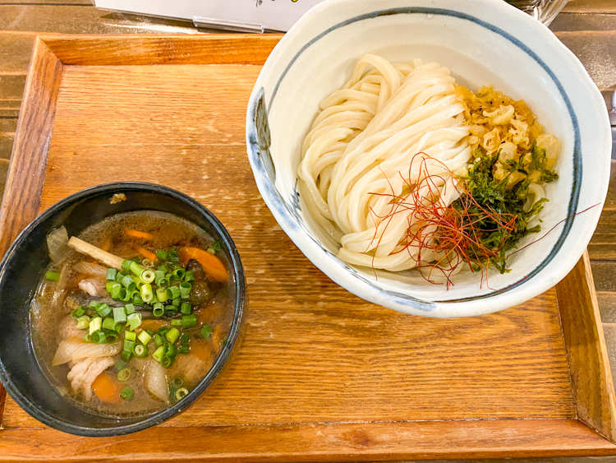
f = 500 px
(1) In this picture, how far from the camera is the sliced onion at 156,381?
Solution: approx. 269 mm
(2) How wide does the sliced onion at 156,381 measure?
Solution: approx. 12 mm
(3) Can u tell how long the carrot slice at 205,262 is
Solution: approx. 31 mm
